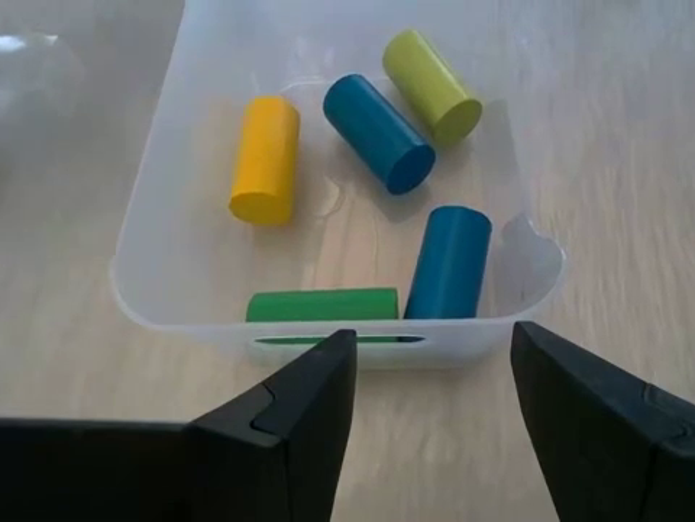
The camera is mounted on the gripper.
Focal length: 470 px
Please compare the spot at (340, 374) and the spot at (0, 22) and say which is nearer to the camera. I'd say the spot at (340, 374).
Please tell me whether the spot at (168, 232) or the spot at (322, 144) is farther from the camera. I'd go with the spot at (322, 144).
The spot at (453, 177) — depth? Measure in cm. 24.4 cm.
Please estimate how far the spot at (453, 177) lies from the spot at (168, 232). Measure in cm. Estimated: 14.1 cm.
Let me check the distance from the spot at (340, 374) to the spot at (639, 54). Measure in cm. Just about 29.0 cm.
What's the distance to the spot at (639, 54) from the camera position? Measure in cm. The camera is 26.6 cm from the spot at (639, 54).
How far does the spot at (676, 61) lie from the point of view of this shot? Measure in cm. Roughly 26.0 cm from the viewpoint.
